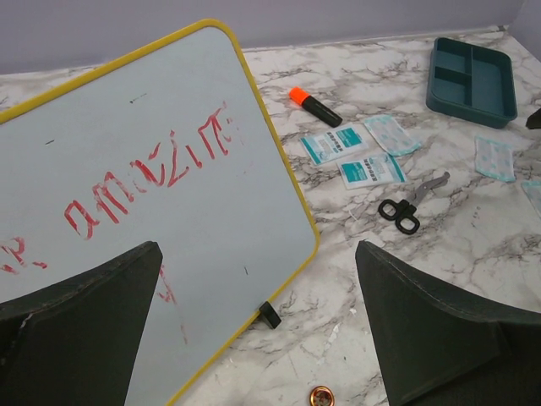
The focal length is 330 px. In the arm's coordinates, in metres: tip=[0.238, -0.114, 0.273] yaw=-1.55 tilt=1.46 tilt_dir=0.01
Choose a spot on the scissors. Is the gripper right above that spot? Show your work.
Scissors: pixel (395, 211)
Going straight down, the gripper lands at: (250, 354)
Offset right in the image ~ 0.203 m
Offset up in the image ~ 0.194 m
Image right, in the arm's axes = (cos(yaw), sin(yaw)) = (cos(-1.55), sin(-1.55)) = (0.021, -1.000)
Image up, in the arm's axes = (-sin(yaw), cos(yaw)) = (1.000, 0.021)
Move = offset right * image right + offset up * image up = 0.203 * (0.021, -1.000) + 0.194 * (1.000, 0.021) = (0.198, -0.199) m
Goal = tip + move = (0.238, -0.114) + (0.198, -0.199) = (0.436, -0.313) m
Distance to move = sqrt(0.198**2 + (-0.199)**2) = 0.281 m
Lined up (within 0.02 m)? 0.281 >= 0.02, so no
